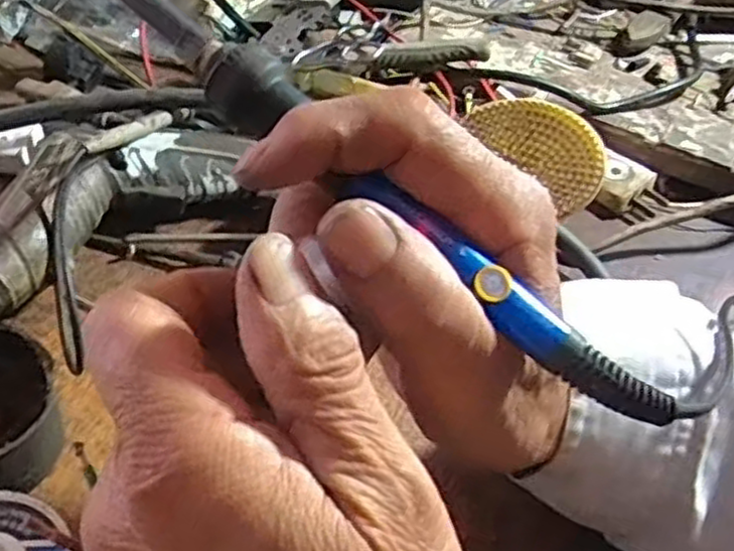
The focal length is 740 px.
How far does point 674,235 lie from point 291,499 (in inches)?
15.33

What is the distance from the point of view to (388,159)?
184 millimetres

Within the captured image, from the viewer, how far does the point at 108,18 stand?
1.723ft

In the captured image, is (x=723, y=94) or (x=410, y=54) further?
(x=723, y=94)

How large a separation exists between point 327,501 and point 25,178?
0.265 m

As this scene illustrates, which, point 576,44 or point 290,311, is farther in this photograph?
point 576,44

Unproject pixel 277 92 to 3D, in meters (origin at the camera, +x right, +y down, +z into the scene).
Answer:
(-0.024, -0.050, 0.197)

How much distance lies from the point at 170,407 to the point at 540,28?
1.765 ft

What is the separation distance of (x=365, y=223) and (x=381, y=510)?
0.199ft

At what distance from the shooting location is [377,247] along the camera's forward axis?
16.9cm

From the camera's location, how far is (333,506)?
153 millimetres

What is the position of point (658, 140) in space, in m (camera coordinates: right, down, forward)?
(0.195, -0.091, 0.499)

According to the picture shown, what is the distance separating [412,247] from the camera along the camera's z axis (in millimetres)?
173

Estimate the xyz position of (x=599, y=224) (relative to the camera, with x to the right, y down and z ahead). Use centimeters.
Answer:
(14.7, -3.3, 47.7)

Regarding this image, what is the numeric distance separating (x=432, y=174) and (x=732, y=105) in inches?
17.45

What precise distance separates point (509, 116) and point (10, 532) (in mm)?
352

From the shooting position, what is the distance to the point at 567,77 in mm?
550

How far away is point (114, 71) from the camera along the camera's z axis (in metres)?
0.483

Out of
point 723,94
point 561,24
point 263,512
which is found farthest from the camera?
point 561,24

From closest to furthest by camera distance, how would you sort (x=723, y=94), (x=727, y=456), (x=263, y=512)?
(x=263, y=512) → (x=727, y=456) → (x=723, y=94)

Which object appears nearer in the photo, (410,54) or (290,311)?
(290,311)

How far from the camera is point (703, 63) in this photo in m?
0.602

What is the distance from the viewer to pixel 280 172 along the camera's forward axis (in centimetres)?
18.0
